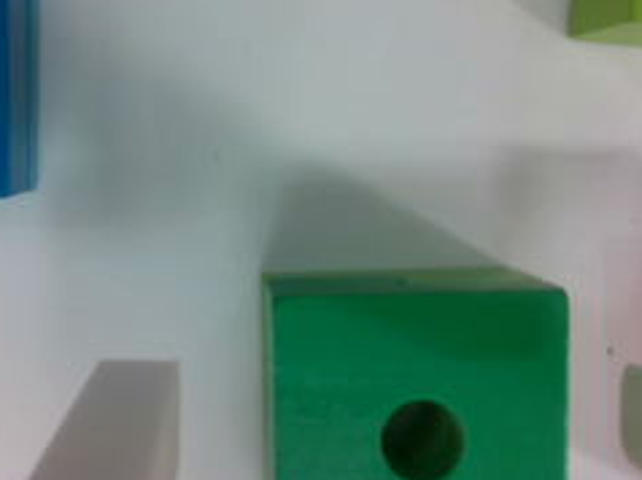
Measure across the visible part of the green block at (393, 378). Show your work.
Actual size ≈ 6.0 cm
Opposite edges: (265, 378), (567, 378)
Size in the image = 567 - 265 = 302 px
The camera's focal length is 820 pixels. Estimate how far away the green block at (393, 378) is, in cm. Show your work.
Depth = focal length · actual size / size in the image = 820 · 6.0 / 302 = 16.3 cm
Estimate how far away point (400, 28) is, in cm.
19.3
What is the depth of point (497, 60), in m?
0.194
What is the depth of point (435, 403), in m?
0.176
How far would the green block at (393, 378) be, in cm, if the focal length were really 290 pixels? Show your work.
Depth = focal length · actual size / size in the image = 290 · 6.0 / 302 = 5.8 cm
